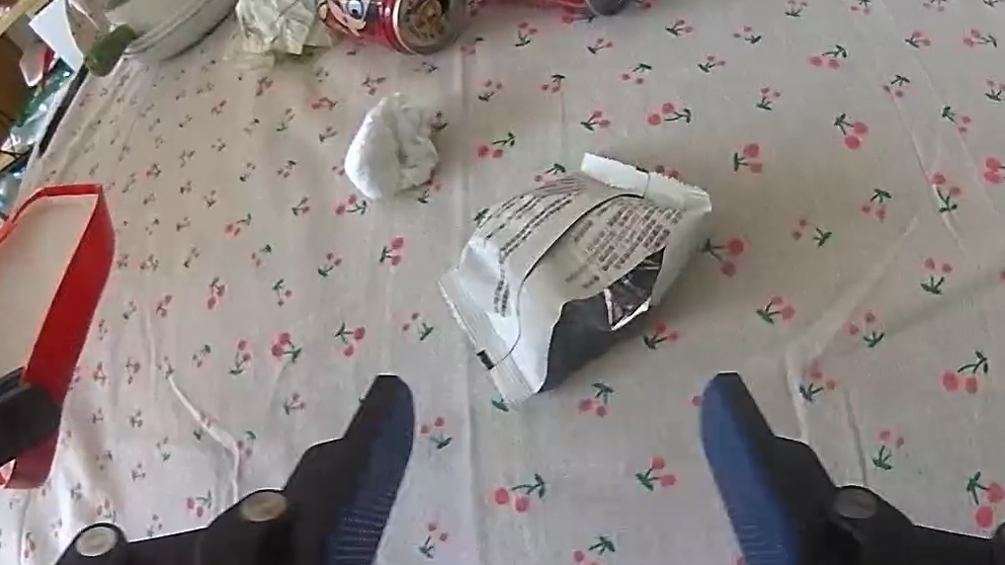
**After a horizontal mirror of the image, is the tissue ball found to the left or right of the white snack wrapper?**
Right

**To get the tissue ball sliding toward the white snack wrapper, which side of it do I hit, left or right, camera view?**
Left

**If the photo is trimmed a little at a time from the bottom, which of the tissue ball or the white snack wrapper gets cut off first?**
The white snack wrapper

